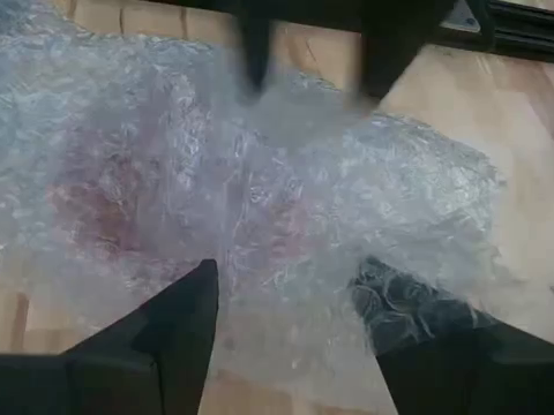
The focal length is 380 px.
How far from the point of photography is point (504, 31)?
433 mm

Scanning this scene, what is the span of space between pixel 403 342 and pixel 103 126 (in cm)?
19.1

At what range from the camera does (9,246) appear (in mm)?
179

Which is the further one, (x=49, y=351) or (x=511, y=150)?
(x=511, y=150)

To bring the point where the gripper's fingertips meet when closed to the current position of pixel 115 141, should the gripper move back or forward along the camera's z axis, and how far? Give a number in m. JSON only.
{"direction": "forward", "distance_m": 0.093}

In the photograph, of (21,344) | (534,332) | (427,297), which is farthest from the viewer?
(534,332)

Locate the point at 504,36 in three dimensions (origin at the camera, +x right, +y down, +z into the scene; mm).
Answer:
(251, -190, 430)

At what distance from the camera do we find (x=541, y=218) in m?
0.32

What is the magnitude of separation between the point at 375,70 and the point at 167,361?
0.335 ft

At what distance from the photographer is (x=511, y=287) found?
279mm

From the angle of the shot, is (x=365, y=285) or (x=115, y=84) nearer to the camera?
(x=365, y=285)

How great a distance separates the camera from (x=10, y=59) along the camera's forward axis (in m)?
0.21

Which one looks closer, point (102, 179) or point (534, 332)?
point (102, 179)

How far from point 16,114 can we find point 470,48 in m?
0.44

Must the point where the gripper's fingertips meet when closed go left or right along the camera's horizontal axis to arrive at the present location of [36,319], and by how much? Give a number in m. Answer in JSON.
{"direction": "left", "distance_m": 0.122}

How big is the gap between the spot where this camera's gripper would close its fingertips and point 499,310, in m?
0.22

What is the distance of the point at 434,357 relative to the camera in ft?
0.23

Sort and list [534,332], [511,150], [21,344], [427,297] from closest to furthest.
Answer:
[427,297], [21,344], [534,332], [511,150]

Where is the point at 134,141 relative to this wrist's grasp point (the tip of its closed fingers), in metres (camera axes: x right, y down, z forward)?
(-0.083, -0.056, 0.095)

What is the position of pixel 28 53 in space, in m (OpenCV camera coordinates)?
(-0.151, -0.094, 0.216)

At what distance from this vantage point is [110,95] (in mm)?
214

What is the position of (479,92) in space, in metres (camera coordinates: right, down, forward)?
(0.202, -0.115, 0.389)

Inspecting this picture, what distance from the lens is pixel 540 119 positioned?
15.63 inches

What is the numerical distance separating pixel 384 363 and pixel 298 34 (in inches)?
12.77

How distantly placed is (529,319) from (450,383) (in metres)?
0.25

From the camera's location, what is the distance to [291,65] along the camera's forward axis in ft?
1.06

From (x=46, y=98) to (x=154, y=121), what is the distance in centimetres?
6.3
